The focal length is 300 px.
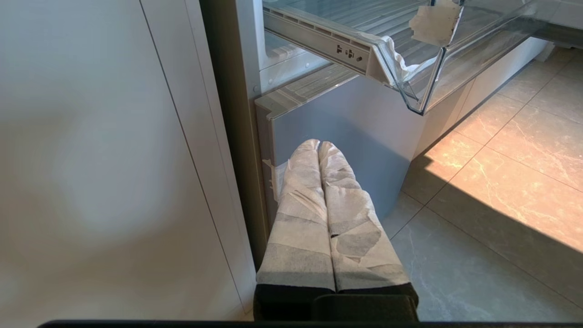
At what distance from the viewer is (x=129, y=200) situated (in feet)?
1.34

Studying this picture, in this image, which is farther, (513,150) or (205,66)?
(513,150)

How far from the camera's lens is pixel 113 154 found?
0.36 meters

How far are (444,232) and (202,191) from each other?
104.2cm

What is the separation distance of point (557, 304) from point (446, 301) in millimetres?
370

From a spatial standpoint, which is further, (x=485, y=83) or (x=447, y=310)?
(x=485, y=83)

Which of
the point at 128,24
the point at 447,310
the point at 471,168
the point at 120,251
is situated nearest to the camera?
the point at 128,24

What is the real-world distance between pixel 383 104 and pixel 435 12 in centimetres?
38.9

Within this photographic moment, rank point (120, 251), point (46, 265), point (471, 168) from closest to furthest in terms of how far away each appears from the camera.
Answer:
point (46, 265)
point (120, 251)
point (471, 168)

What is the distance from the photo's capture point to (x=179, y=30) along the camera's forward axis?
1.114 feet

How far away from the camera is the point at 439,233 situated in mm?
1176

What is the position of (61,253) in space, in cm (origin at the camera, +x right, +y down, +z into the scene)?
(-29.9, 11.1, 37.9)

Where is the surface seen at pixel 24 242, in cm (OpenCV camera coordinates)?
(-30.9, 8.6, 33.8)

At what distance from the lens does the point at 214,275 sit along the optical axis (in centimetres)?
68.7

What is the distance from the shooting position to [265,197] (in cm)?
58.7

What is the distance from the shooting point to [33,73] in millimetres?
265

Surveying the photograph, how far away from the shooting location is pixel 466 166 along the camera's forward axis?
4.703 feet

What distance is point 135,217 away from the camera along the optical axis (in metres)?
0.43

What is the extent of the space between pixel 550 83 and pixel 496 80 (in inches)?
24.64

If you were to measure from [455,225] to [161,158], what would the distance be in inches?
46.77

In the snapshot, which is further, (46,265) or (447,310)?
(447,310)

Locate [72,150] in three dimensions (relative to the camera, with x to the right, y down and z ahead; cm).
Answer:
(-24.2, -1.9, 32.3)

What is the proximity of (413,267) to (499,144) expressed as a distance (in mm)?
933
